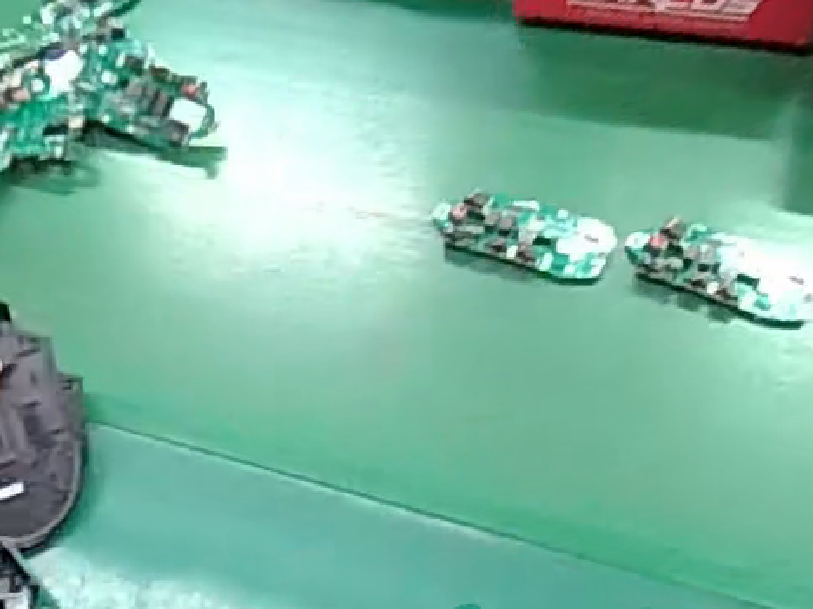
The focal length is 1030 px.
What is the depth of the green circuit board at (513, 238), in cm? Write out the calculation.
Opposite edges: (436, 210), (610, 260)
True size ~ 10.1 cm
Size in the image = sqrt((610 - 436)**2 + (260 - 210)**2) = 181 px
Distance = focal length * true size / size in the image = 1030 * 10.1 / 181 = 57.5 cm
